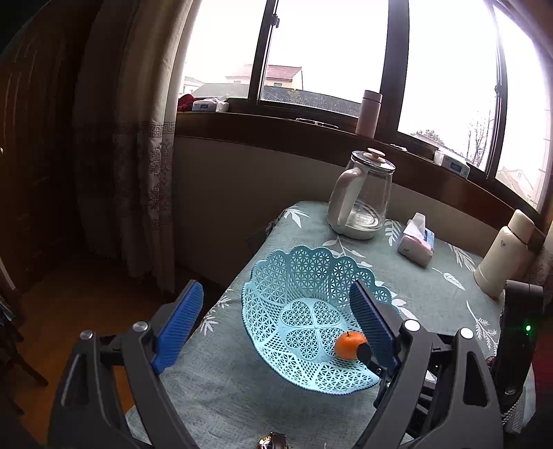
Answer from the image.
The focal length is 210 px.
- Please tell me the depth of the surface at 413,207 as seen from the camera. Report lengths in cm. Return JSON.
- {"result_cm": 61.9}
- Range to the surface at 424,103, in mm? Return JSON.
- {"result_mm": 576}
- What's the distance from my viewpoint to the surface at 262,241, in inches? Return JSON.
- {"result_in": 28.5}
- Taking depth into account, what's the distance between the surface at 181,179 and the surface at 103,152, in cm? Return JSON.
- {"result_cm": 50.7}
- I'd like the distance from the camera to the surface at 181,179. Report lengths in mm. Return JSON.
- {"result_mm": 891}
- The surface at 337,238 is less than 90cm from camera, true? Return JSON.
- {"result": true}
